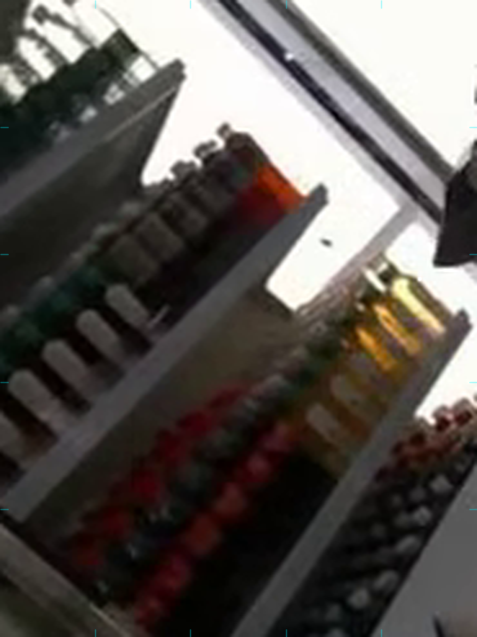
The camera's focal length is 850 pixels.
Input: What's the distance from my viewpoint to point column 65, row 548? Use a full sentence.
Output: The camera sees point column 65, row 548 at a depth of 130 cm.
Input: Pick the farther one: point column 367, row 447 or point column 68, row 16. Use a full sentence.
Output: Between point column 68, row 16 and point column 367, row 447, the one that lies farther from the camera is point column 68, row 16.
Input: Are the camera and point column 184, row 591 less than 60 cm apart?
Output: no
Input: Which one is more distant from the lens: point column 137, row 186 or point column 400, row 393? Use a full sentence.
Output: Looking at point column 137, row 186 and point column 400, row 393, the one further back is point column 137, row 186.
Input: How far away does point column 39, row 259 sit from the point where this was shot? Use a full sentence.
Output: In camera coordinates, point column 39, row 259 has a depth of 167 cm.
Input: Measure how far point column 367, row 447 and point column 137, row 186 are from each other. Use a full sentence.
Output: Between point column 367, row 447 and point column 137, row 186, the distance is 83 cm.
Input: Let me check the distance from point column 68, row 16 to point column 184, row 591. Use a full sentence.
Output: Measured in 3D, the distance from point column 68, row 16 to point column 184, row 591 is 106 cm.
